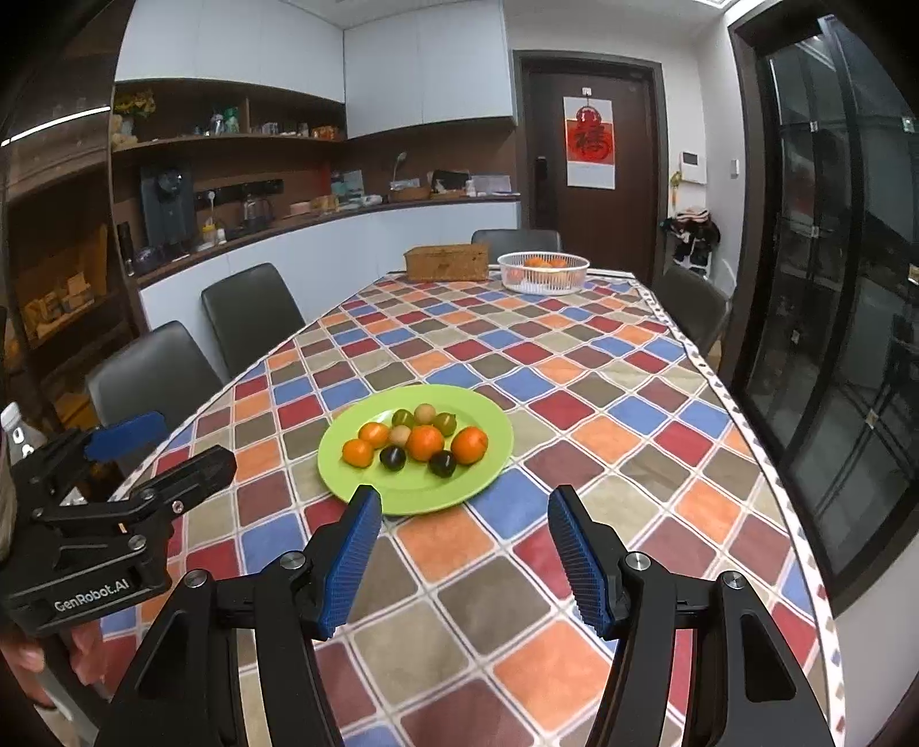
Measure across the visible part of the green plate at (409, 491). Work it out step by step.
Real size ≈ 21.5 cm
Edge pixels: (317, 462), (512, 436)
Apparent size = √((512 - 317)² + (462 - 436)²) = 197 px
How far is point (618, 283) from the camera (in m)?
0.972
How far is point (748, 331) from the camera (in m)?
1.442
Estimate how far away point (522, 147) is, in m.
1.780
